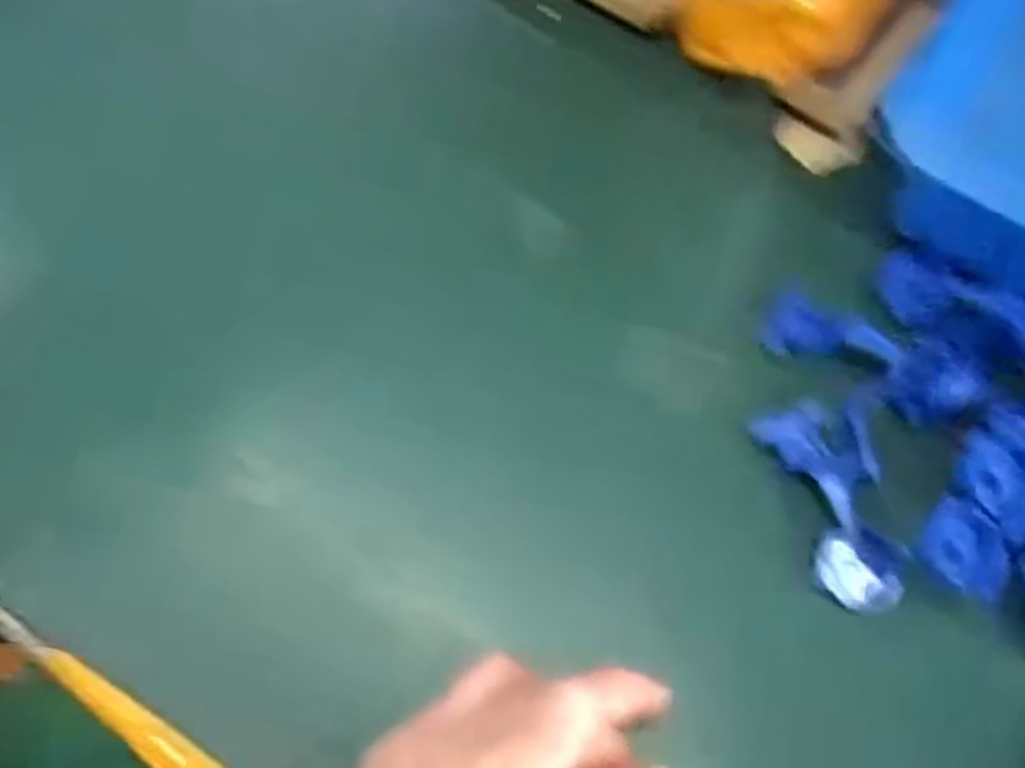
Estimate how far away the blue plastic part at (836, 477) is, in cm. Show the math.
Edge pixels: (795, 403), (888, 610)
Physical size ≈ 8.6 cm
Size in pixels = √((888 − 795)² + (610 − 403)²) = 227 px
Focal length ≈ 1050 px
Depth = focal length × physical size / size in pixels = 1050 × 8.6 / 227 = 39.8 cm
